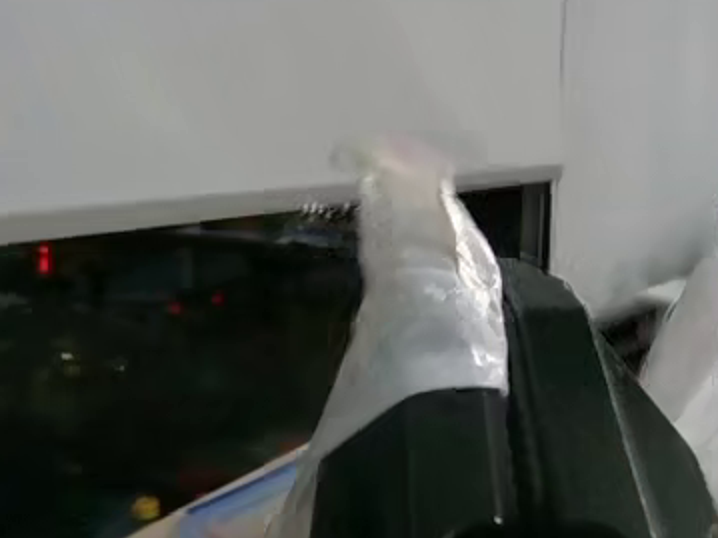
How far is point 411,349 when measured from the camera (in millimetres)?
73

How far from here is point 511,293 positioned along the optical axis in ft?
0.268

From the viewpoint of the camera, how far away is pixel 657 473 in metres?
0.062

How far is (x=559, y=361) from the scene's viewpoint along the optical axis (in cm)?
7.1

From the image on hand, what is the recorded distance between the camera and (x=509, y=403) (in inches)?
2.71

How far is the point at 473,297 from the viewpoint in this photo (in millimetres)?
79

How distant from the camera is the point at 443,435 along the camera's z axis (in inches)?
2.50

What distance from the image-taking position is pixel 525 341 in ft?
0.242

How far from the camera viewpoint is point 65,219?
2.609ft
